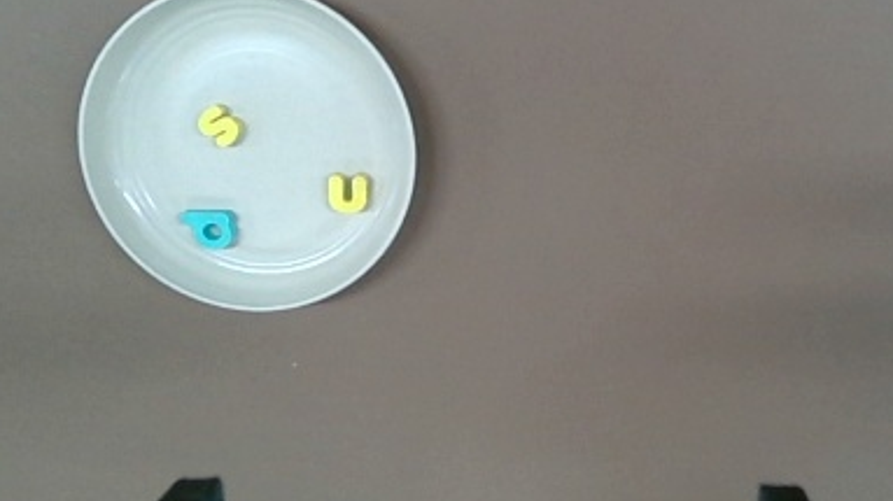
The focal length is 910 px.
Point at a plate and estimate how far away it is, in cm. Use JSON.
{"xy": [243, 131], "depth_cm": 54.6}
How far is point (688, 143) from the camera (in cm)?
55.4
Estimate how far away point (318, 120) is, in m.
0.544
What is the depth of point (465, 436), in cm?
59.8
